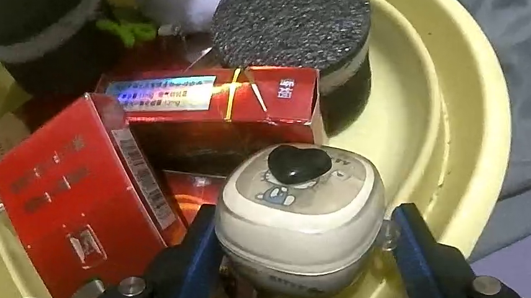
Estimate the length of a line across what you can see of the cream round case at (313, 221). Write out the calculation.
Real span: about 4.8 cm
Edges: (215, 216), (383, 225)
Span in the image = sqrt((383 - 215)^2 + (225 - 216)^2) = 168 px
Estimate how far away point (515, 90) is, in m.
0.21
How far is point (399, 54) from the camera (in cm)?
20.0
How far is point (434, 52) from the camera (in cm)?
19.0
